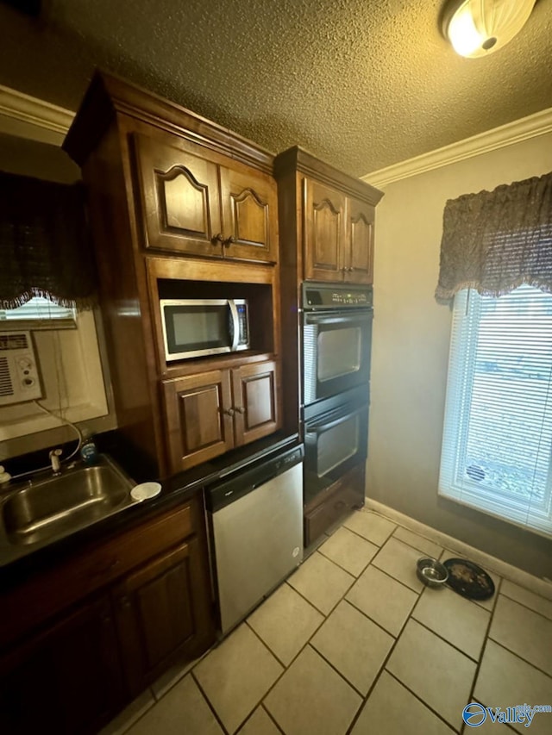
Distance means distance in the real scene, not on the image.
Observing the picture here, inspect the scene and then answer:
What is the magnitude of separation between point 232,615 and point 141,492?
32.8 inches

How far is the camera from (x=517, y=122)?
4.51 feet

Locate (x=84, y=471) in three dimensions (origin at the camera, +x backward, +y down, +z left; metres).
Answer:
(-1.33, 0.48, 0.88)

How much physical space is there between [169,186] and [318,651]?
2107 millimetres

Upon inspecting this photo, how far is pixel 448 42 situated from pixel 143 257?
1.27m

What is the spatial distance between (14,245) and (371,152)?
6.03 feet

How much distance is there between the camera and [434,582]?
5.38 ft

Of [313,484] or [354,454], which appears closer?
[313,484]

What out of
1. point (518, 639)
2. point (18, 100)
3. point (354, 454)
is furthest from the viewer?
point (354, 454)

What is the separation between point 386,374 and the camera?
206cm

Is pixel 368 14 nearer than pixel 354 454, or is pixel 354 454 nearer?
pixel 368 14

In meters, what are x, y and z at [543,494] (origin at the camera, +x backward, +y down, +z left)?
(-1.55, 0.68, -1.45)

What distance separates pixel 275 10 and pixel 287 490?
183 cm

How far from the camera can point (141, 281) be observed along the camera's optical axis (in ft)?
3.39

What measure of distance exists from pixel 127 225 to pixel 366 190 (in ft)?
4.71

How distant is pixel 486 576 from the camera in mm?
1693

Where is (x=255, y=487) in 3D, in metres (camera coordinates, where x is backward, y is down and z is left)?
(-1.35, 0.57, 0.10)

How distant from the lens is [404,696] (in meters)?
1.18

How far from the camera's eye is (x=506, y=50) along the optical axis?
3.25 feet

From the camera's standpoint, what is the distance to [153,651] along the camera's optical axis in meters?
1.12

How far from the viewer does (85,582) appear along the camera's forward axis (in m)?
0.92

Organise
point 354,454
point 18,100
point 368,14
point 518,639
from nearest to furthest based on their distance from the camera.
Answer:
point 368,14 → point 18,100 → point 518,639 → point 354,454

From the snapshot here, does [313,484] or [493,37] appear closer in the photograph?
[493,37]
